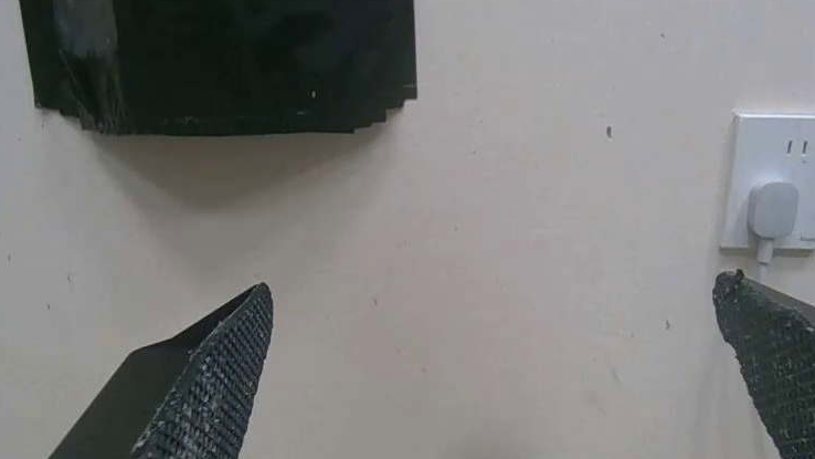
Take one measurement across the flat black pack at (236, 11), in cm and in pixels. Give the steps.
Physical span ≈ 31.9 cm
Edges: (20, 11), (413, 11)
Apparent span = 413 - 20 = 393 px
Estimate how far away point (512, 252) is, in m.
0.491
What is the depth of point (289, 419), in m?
0.536
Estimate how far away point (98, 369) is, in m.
0.519
